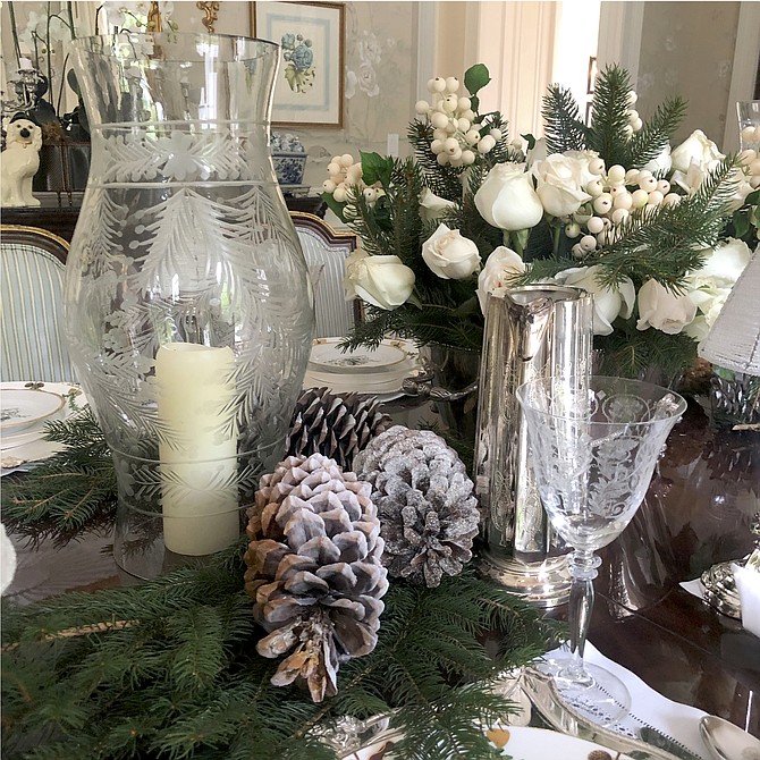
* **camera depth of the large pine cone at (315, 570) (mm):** 680
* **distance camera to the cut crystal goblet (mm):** 736
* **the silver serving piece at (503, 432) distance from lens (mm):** 805
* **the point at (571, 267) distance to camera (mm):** 934
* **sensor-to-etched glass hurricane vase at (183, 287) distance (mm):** 780
